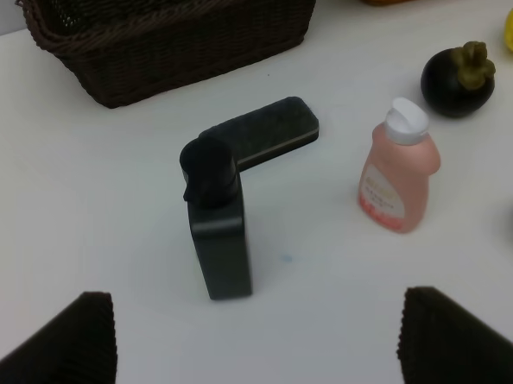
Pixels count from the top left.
The fingertips would draw level with the pump bottle at [218, 228] after a forward move of 140 mm.
The side of the gripper that the pump bottle at [218, 228] is on is the left.
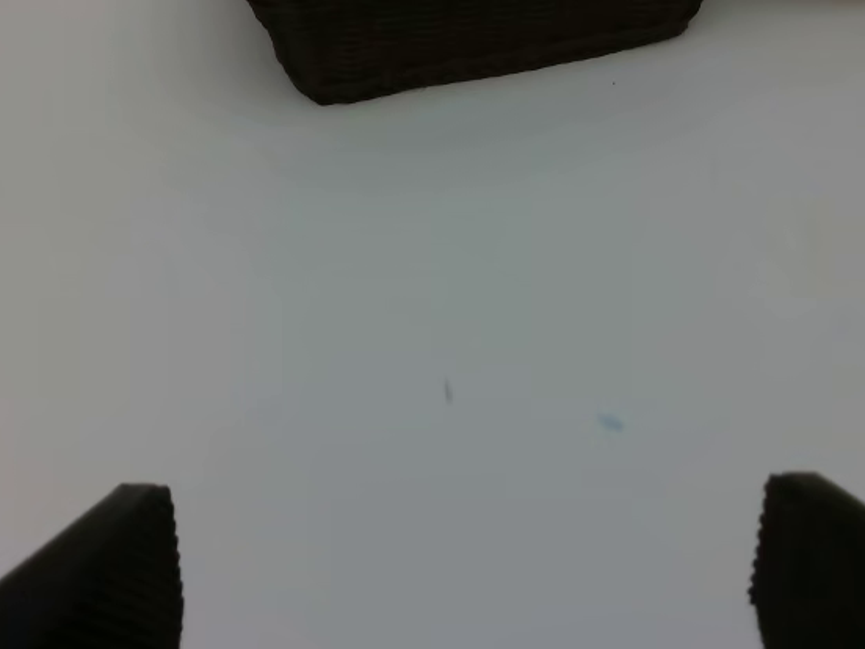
The fingertips would draw level with the dark basket at [480, 8] after a forward move of 387 mm.
The side of the gripper that the dark basket at [480, 8] is on is the right.
